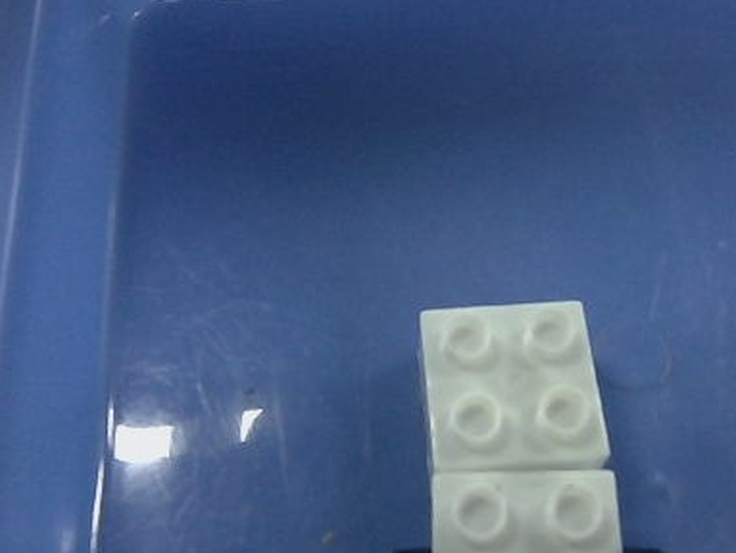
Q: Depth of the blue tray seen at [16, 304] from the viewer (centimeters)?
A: Its depth is about 17.7cm.
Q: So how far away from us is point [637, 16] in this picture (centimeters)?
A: Looks like 23.5cm.
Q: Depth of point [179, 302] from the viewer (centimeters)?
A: It's 19.7cm away.
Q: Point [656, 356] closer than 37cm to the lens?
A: Yep
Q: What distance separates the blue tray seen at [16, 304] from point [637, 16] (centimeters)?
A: Roughly 16.9cm in a straight line.
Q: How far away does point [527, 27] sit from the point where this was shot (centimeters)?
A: About 23.4cm from the camera.
